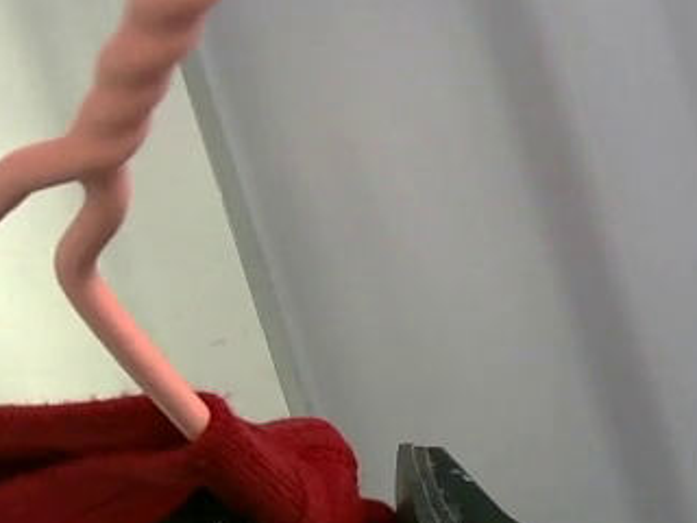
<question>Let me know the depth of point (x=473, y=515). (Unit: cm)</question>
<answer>10.1 centimeters</answer>
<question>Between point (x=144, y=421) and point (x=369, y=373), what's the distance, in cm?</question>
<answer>54.0 centimeters</answer>
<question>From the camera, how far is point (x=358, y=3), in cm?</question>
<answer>59.8 centimeters</answer>
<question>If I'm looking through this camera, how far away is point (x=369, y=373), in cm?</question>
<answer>65.4 centimeters</answer>
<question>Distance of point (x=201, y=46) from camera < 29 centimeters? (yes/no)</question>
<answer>No</answer>
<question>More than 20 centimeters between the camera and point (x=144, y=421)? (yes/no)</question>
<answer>No</answer>
